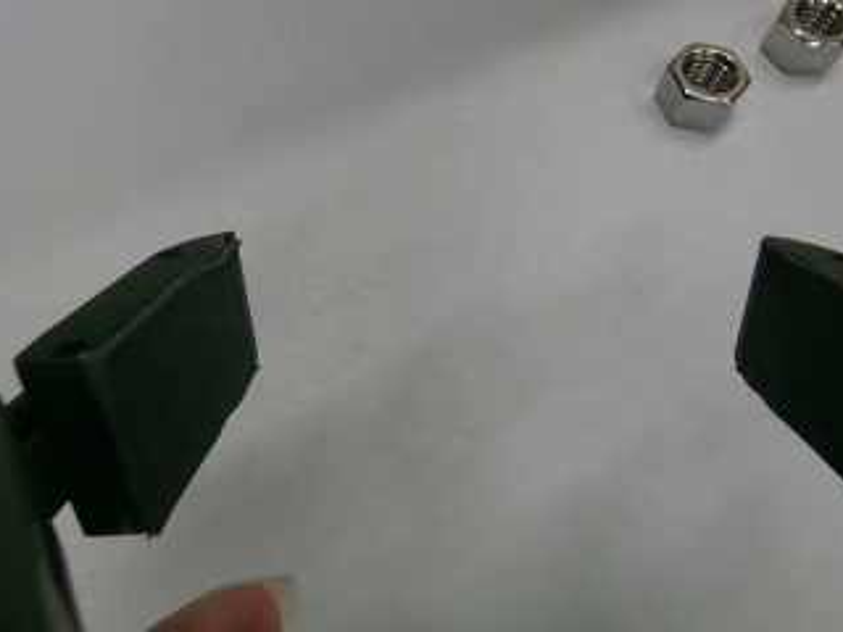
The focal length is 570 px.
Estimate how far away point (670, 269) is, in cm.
14.8
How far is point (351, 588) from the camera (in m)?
0.12
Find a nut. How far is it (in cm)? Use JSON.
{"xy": [707, 77], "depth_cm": 16.3}
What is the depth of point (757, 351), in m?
0.09
